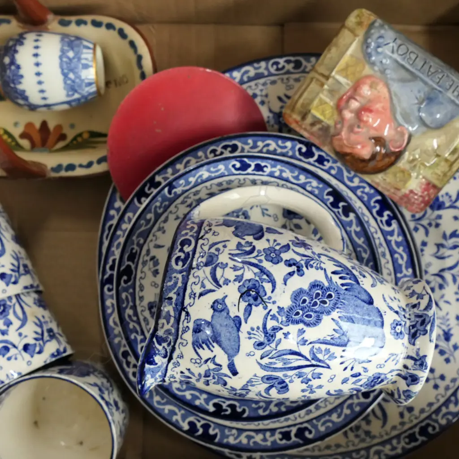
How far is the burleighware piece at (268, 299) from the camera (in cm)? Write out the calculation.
Edges: (157, 304), (434, 316)
Physical span ≈ 18.9 cm
Span in pixels = √((434 - 157)² + (316 - 304)²) = 277 px
Focal length ≈ 620 px
Depth = focal length · physical span / span in pixels = 620 · 18.9 / 277 = 42.3 cm
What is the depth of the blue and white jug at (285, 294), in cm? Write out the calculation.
Edges: (156, 308), (435, 308)
Physical span ≈ 19.0 cm
Span in pixels = 435 - 156 = 279 px
Depth = focal length · physical span / span in pixels = 620 · 19.0 / 279 = 42.2 cm
